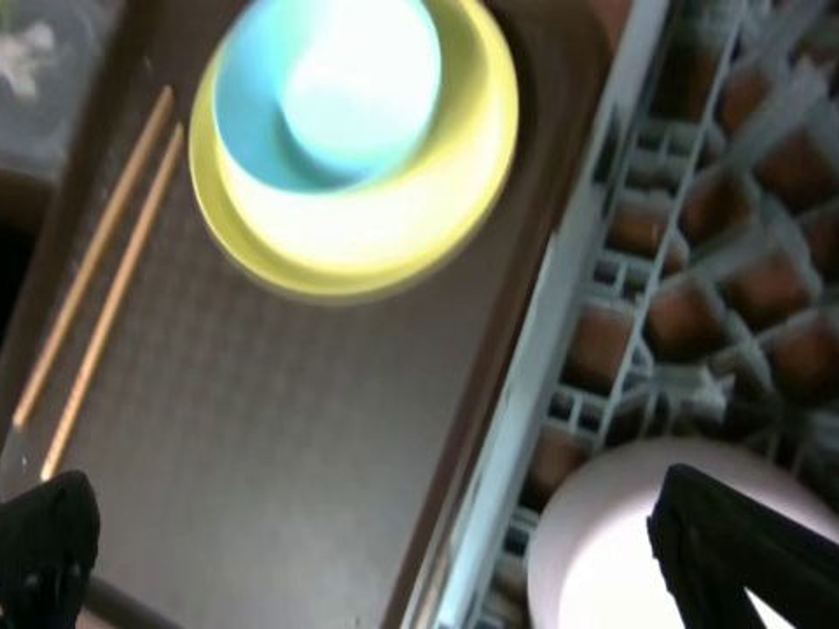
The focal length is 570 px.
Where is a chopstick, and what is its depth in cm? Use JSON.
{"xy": [163, 110], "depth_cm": 36.0}
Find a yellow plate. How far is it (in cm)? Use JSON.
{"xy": [462, 163], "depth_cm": 30.3}
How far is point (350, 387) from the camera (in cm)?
31.1
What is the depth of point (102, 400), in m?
0.355
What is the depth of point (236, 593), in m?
0.318
